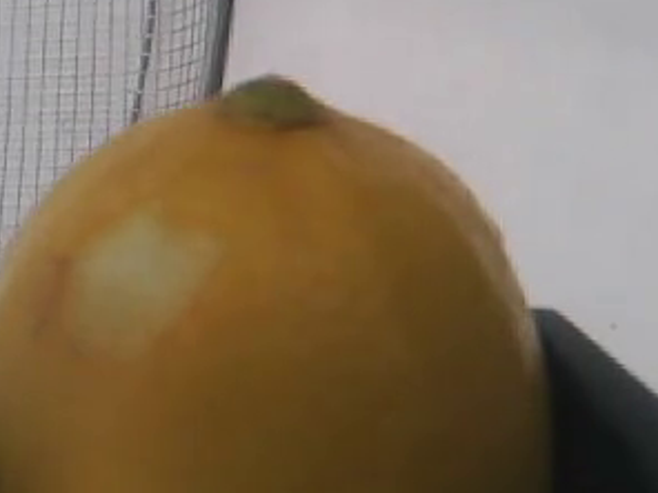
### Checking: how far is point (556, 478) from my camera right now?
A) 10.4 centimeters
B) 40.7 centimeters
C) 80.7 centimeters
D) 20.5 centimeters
A

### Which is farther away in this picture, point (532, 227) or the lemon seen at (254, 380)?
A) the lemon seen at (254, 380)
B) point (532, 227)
B

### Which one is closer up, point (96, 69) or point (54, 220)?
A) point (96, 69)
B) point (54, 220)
B

